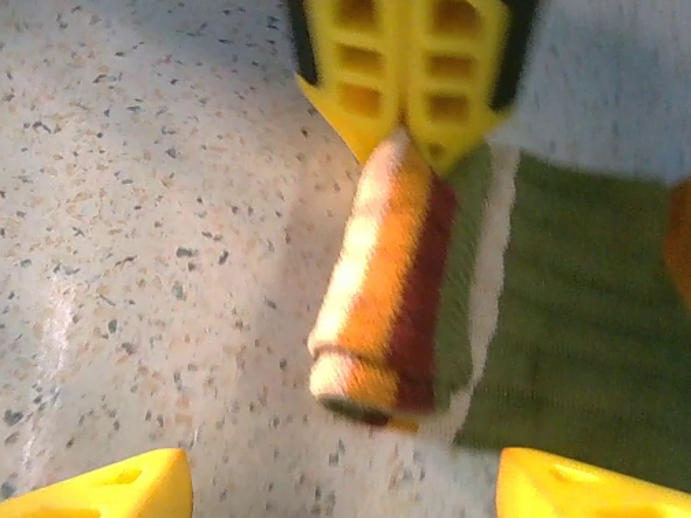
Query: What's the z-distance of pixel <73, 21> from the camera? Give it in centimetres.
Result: About 17.0 centimetres from the camera.
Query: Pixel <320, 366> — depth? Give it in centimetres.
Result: I'd say 11.6 centimetres.
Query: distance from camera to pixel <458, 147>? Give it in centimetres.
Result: Its depth is about 13.2 centimetres.
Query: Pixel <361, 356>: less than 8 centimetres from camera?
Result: Nope.
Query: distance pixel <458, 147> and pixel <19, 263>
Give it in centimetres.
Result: About 11.8 centimetres.
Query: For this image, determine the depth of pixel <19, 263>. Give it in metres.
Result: Estimated at 0.140 metres.
